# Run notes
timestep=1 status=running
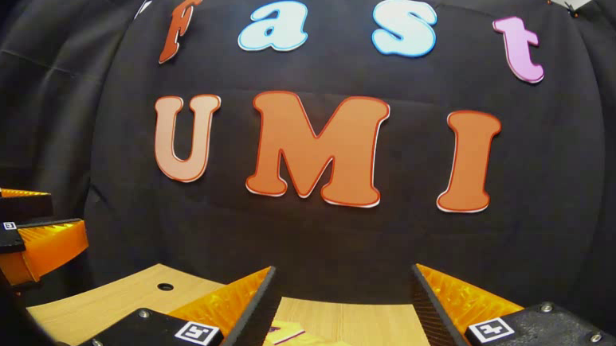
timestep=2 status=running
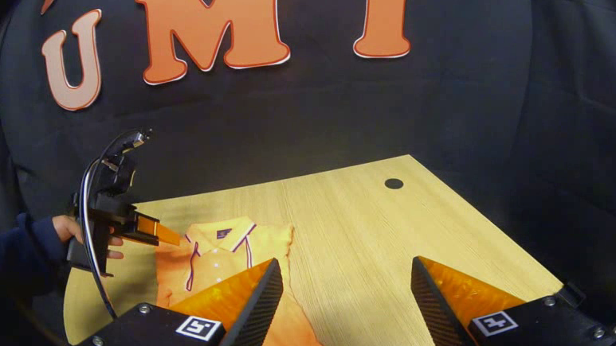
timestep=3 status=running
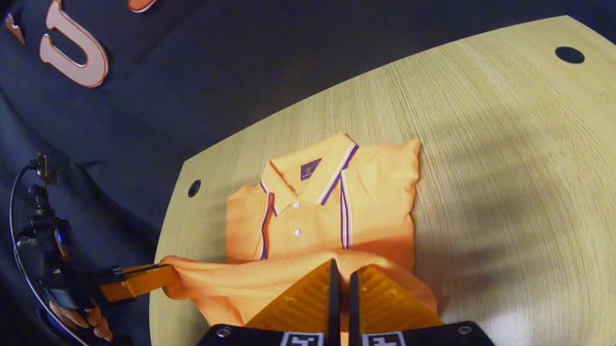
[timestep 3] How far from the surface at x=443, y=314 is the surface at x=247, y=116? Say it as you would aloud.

Fifty-five centimetres.

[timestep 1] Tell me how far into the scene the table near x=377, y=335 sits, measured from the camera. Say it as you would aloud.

Forty-nine centimetres.

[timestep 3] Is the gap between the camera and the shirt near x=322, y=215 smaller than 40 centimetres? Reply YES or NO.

YES.

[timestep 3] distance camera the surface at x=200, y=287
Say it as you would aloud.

Twenty-three centimetres.

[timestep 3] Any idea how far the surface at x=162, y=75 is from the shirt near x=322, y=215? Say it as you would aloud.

Forty-six centimetres.

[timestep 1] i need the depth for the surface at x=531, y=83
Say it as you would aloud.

Fifty-two centimetres.

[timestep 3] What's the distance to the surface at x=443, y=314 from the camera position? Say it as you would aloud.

Seventeen centimetres.

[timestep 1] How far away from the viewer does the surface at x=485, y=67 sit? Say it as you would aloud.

Fifty-five centimetres.

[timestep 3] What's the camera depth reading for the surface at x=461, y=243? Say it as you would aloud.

Nineteen centimetres.

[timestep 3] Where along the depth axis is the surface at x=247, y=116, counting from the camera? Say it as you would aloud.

Fifty-seven centimetres.

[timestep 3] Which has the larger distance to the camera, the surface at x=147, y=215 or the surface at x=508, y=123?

The surface at x=147, y=215.

